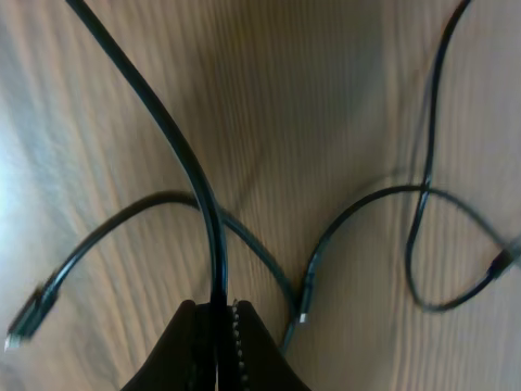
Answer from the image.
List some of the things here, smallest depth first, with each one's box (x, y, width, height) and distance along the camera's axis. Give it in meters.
1. black plastic part: [7, 286, 51, 62]; 0.165 m
2. black plastic part: [298, 268, 18, 53]; 0.225 m
3. black plastic part: [487, 249, 30, 30]; 0.307 m

